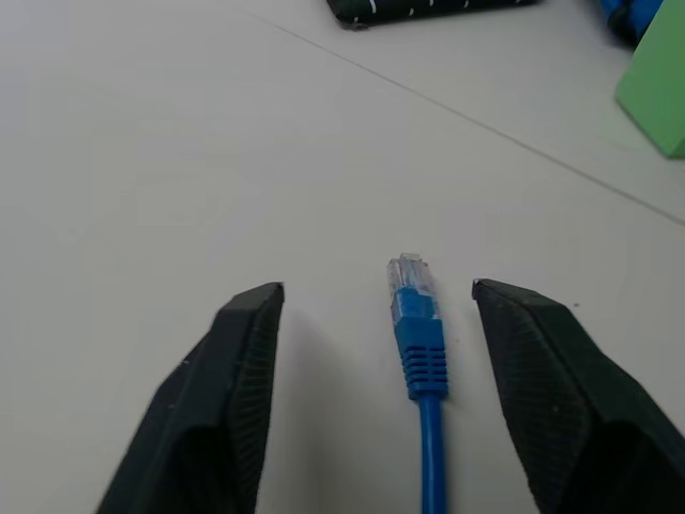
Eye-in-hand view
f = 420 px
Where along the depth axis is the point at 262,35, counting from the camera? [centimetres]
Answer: Its depth is about 24.2 centimetres.
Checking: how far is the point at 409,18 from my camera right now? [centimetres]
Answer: About 25.6 centimetres from the camera.
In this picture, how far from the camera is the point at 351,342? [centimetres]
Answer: Close to 11.4 centimetres.
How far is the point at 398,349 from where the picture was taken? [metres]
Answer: Maybe 0.113 metres.
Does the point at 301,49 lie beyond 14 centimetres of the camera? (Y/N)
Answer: Y
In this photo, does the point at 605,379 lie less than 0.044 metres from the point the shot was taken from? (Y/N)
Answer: N
